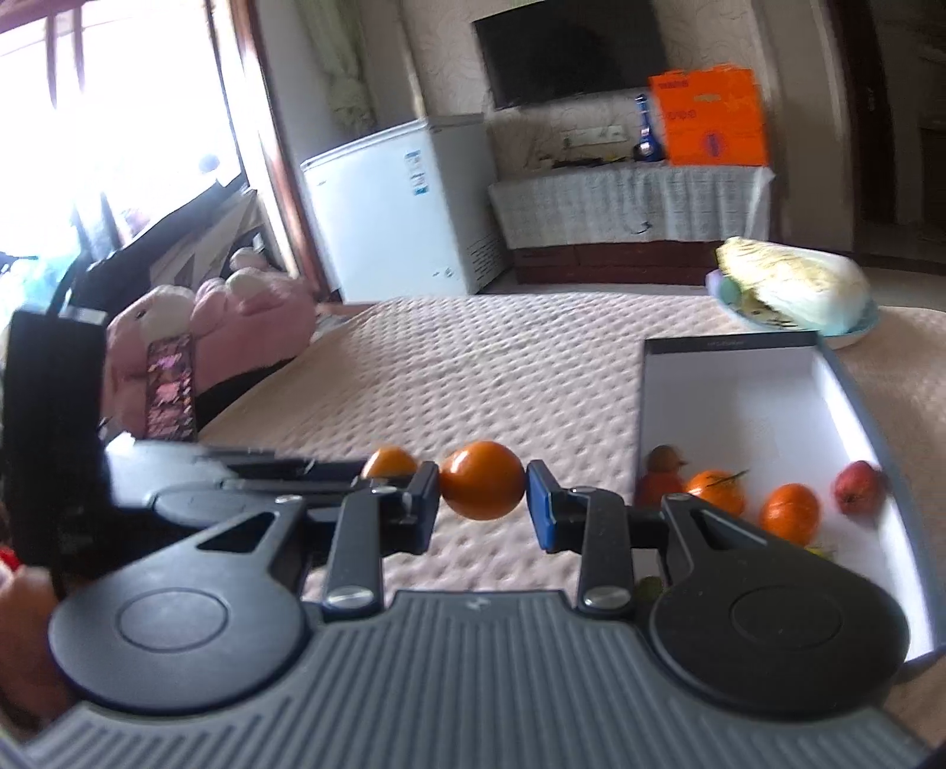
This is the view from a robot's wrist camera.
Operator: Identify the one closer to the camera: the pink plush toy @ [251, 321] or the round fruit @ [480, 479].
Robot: round fruit
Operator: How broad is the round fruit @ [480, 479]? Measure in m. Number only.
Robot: 0.028
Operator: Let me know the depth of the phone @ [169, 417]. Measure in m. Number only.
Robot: 0.476
